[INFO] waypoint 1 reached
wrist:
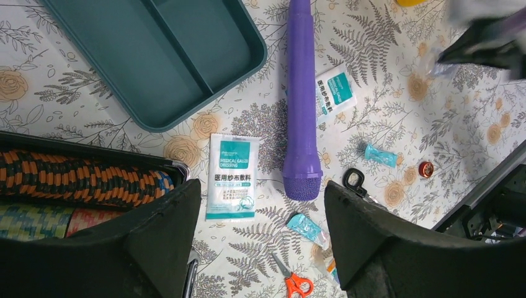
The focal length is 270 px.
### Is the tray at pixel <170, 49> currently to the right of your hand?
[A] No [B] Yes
A

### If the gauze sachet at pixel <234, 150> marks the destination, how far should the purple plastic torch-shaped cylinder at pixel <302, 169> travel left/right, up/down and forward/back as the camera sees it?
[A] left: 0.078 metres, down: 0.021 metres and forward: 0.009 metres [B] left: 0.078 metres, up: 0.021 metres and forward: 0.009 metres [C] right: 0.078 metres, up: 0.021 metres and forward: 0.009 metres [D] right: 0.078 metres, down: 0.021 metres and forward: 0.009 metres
B

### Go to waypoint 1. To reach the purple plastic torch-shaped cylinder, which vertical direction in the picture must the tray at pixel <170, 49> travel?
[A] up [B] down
B

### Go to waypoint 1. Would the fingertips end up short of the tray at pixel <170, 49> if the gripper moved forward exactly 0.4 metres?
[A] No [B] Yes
A

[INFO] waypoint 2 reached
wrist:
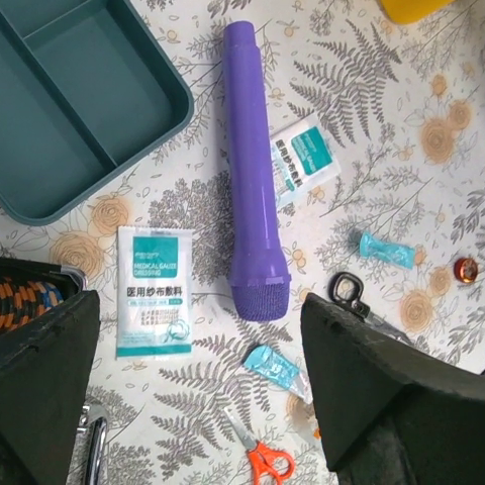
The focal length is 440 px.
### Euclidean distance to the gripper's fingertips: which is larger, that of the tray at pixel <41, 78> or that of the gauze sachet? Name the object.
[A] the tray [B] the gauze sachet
A

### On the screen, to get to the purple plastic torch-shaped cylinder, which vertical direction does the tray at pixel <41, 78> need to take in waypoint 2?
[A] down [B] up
A

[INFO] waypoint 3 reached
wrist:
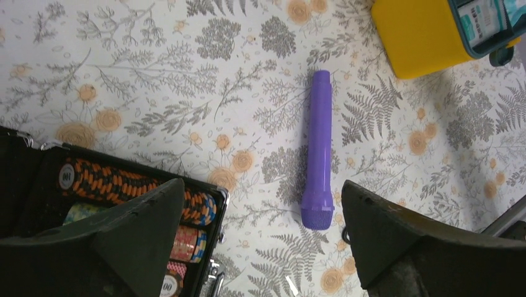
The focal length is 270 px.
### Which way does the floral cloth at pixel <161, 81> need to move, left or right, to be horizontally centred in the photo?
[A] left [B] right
B

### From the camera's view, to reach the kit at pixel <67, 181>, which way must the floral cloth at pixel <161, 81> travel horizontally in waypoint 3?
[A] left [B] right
A

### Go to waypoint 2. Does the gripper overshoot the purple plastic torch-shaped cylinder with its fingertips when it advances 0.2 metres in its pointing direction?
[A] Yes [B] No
A

